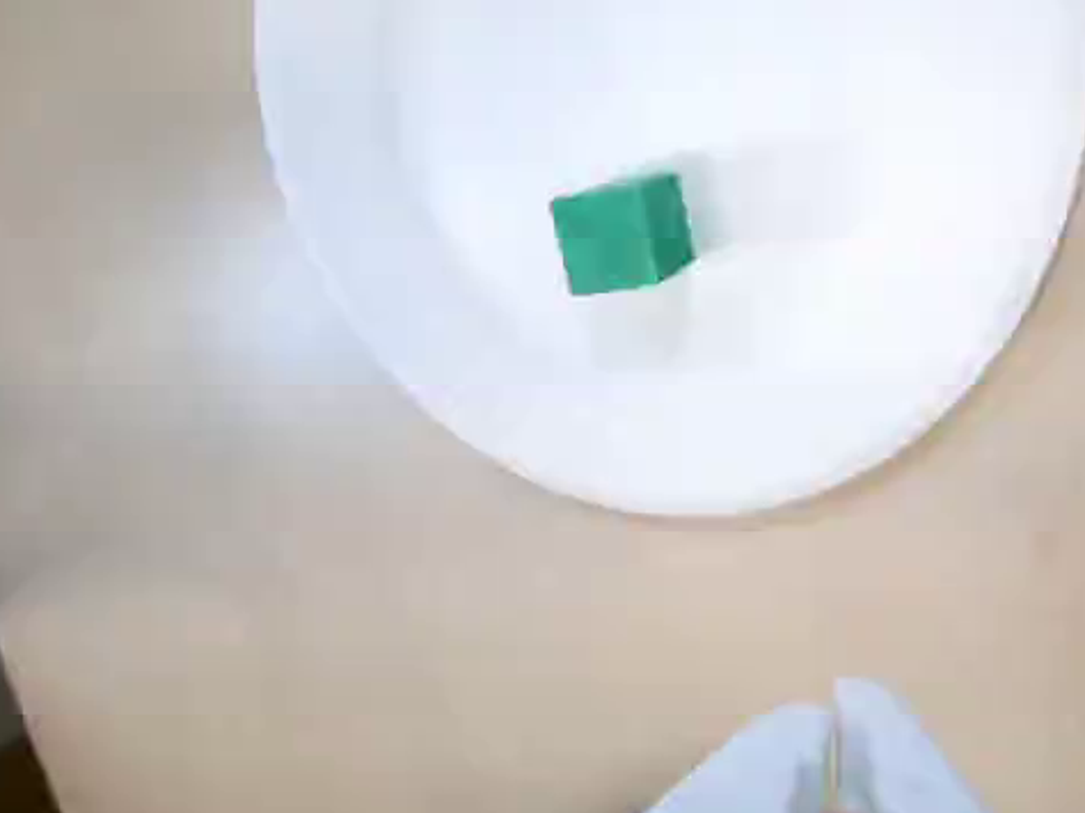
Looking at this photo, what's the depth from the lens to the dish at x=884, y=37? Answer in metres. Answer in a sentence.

Looking through the camera, the dish at x=884, y=37 is about 0.16 m away.

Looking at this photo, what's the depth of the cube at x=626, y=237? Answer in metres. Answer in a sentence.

Looking through the camera, the cube at x=626, y=237 is about 0.18 m away.

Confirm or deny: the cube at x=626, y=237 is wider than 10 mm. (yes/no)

yes

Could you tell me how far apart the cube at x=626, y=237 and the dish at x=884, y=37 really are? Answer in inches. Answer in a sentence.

The actual distance between the cube at x=626, y=237 and the dish at x=884, y=37 is close to 3 in.

